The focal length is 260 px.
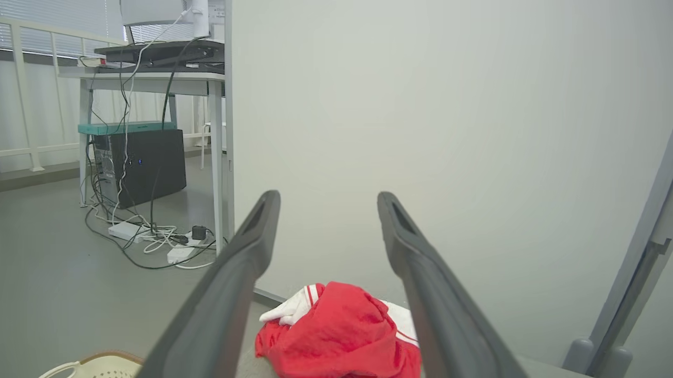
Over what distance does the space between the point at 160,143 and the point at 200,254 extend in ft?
3.468

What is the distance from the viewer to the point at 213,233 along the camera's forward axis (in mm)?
1398

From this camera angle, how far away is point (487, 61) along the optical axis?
499mm

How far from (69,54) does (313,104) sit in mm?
2664

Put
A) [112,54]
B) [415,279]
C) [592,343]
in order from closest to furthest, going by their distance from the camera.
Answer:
[415,279]
[592,343]
[112,54]

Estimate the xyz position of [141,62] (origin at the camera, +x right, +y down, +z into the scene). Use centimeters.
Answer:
(-77.9, -47.9, 101.3)

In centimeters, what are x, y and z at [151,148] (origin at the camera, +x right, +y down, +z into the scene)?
(-126.0, -22.8, 174.4)

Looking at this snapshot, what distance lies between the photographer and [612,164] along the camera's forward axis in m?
0.459

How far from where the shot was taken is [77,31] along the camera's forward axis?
2.004 metres

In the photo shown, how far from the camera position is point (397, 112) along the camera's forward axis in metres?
0.585

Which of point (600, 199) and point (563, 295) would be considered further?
point (563, 295)

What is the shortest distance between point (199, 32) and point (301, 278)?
93.5 centimetres

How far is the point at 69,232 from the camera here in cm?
134.1

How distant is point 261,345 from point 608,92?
0.711 metres

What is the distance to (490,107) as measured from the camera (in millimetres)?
516

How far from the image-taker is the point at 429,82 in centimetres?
54.6

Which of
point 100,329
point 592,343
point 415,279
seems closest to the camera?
point 415,279

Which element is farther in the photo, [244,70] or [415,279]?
[244,70]

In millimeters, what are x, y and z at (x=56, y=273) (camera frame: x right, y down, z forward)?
(-1170, 388, 1022)

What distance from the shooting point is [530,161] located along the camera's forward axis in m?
0.511

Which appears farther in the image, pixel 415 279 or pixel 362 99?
pixel 362 99

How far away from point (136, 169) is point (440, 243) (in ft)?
6.204

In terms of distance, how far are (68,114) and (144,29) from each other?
185.0cm
